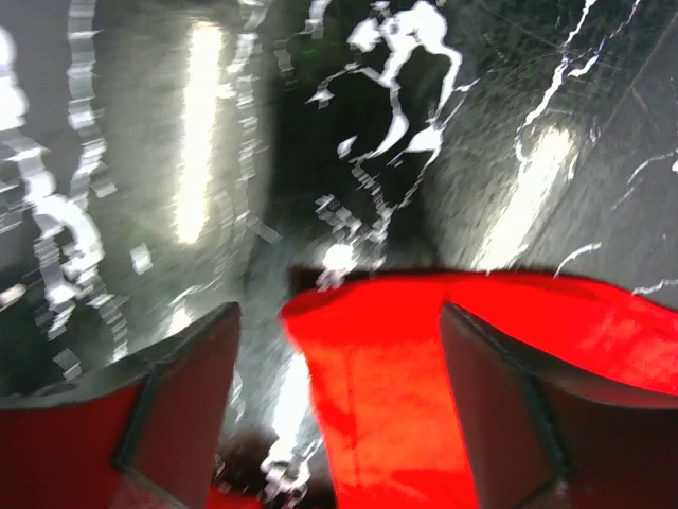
the surface at <75, 351> depth (from camera)	0.18 m
camera depth of the surface at <520, 227>	0.14 m
farther item, the surface at <142, 335> vs the surface at <446, 230>	the surface at <142, 335>
